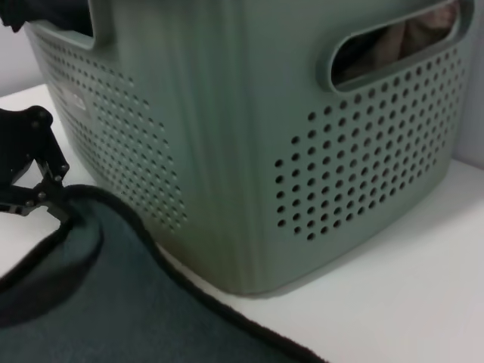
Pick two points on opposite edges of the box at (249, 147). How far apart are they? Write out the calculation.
Physical span: about 34.0 cm
Endpoints: (72, 147), (451, 147)
Span in the image = 451 - 72 = 379 px
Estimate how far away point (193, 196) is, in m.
0.26
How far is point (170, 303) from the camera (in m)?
0.29
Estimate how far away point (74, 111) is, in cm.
37.4
